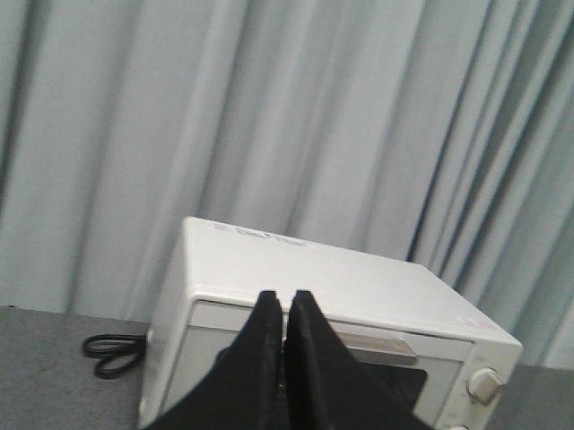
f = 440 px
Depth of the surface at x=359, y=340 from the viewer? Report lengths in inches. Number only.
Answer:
15.9
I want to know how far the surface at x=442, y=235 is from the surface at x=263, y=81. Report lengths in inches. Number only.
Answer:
16.0
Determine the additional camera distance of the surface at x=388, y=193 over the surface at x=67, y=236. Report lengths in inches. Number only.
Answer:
5.3
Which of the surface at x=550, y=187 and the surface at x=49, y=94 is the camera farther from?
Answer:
surface at x=550, y=187
